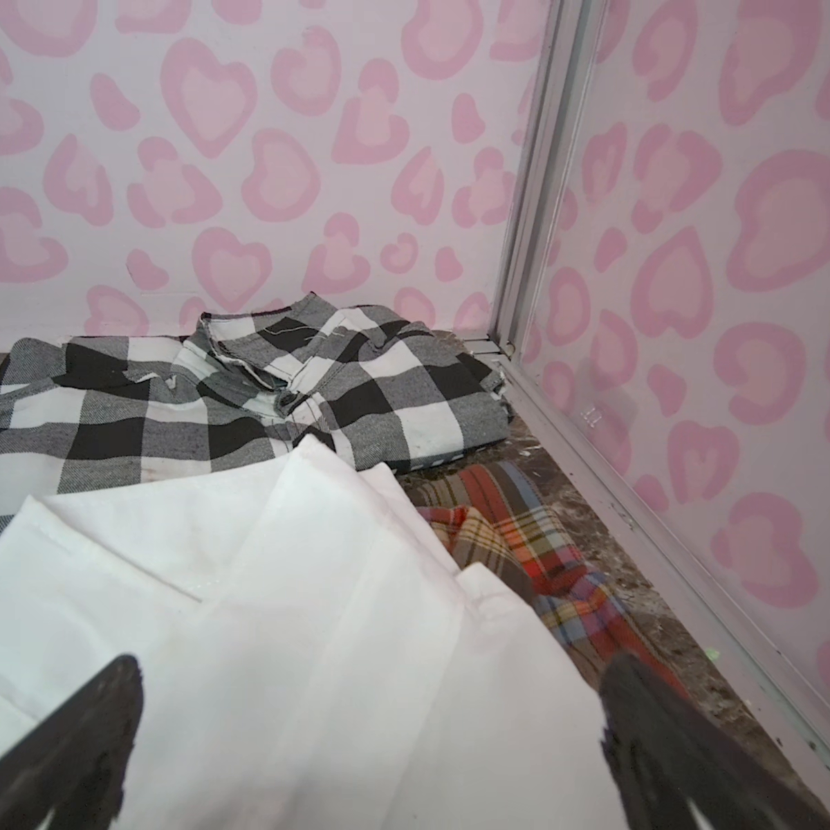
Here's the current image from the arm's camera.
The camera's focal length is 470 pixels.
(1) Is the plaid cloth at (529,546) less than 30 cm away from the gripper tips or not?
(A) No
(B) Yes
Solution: B
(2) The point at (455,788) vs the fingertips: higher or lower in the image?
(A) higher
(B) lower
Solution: B
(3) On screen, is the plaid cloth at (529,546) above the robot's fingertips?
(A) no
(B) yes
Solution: B
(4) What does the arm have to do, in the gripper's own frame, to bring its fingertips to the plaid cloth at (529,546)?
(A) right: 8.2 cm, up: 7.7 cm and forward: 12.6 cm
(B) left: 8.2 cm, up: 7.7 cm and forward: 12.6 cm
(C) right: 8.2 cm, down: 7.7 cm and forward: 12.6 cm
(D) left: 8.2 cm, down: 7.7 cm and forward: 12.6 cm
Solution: C
